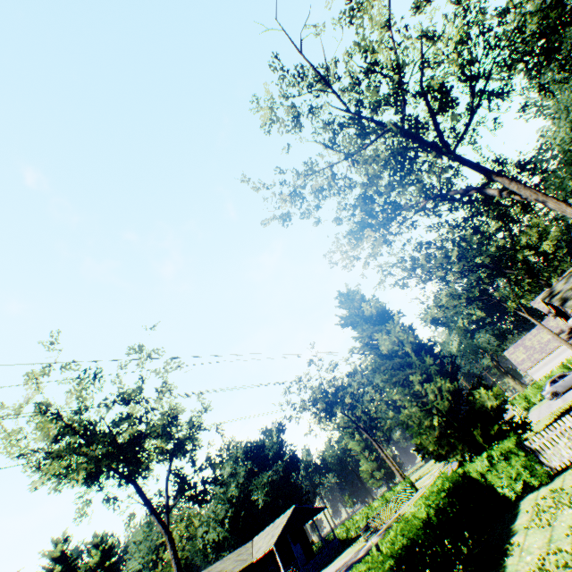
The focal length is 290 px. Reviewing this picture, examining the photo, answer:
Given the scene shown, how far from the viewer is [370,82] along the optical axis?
14.9 m

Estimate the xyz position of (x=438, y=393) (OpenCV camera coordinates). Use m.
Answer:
(10.17, 7.19, 19.09)

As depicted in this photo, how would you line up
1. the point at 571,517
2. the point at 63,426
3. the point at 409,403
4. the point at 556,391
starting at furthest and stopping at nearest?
the point at 556,391 → the point at 63,426 → the point at 409,403 → the point at 571,517

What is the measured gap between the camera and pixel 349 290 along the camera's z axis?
83.3 feet

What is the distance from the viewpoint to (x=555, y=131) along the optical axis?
27.6m

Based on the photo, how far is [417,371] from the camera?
64.1 feet

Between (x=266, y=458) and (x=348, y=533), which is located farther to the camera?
(x=266, y=458)

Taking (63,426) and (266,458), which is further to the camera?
(266,458)

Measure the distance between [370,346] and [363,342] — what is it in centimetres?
78

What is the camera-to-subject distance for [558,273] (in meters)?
77.2

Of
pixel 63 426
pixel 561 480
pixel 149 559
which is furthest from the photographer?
pixel 149 559

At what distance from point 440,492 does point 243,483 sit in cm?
5620

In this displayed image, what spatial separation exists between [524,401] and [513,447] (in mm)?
34397

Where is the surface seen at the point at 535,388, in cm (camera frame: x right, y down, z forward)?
(3234, 1325, 3703)

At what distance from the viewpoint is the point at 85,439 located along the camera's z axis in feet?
72.4

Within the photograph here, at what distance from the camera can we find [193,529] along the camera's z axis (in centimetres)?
6372

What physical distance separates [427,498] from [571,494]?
4.34m

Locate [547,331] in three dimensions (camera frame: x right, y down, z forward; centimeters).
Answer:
(3282, 567, 3591)

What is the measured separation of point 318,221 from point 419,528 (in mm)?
15099

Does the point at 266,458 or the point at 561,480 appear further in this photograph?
the point at 266,458

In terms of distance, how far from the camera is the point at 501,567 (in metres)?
8.23

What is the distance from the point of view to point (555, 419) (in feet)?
68.9

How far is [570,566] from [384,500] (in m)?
41.4
